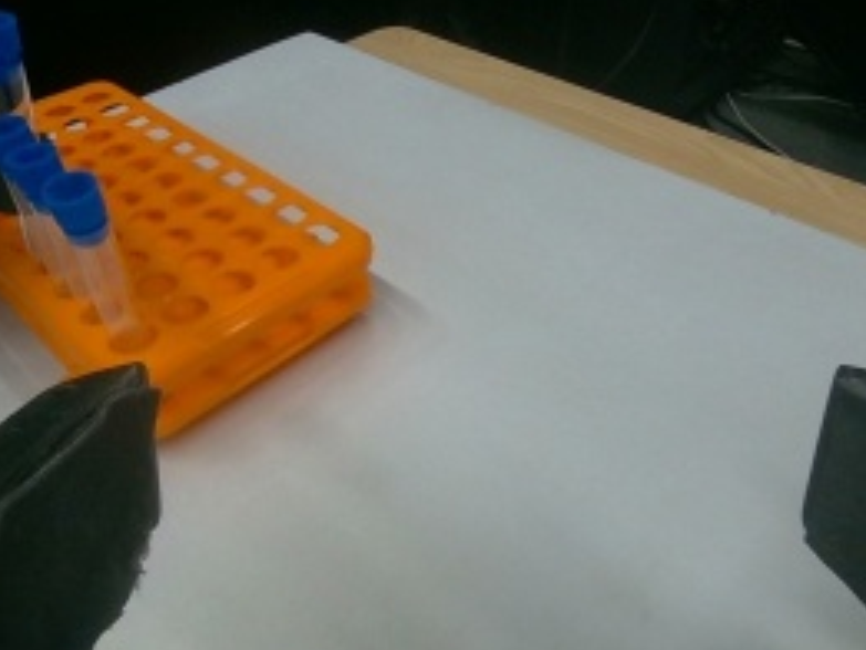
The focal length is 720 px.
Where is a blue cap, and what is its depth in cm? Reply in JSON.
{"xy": [74, 197], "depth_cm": 22.0}
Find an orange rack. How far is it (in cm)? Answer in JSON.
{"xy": [243, 257], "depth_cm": 30.0}
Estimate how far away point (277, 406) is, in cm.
30.4
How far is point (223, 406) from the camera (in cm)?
30.5
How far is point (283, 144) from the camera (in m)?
0.463
